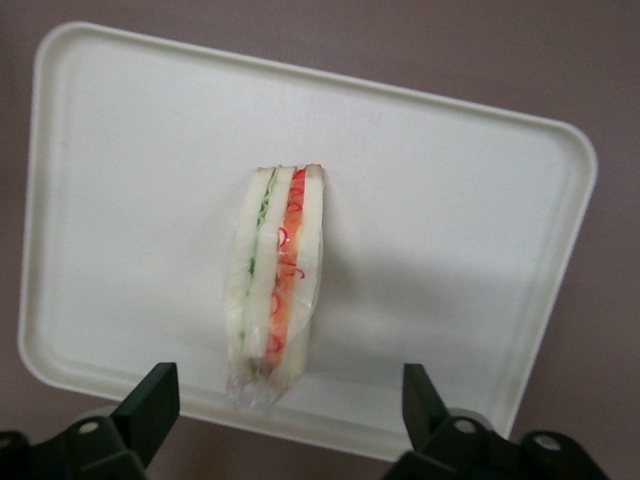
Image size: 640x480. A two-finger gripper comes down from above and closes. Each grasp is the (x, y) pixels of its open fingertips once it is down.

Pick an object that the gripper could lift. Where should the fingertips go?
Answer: [[213, 280], [339, 286]]

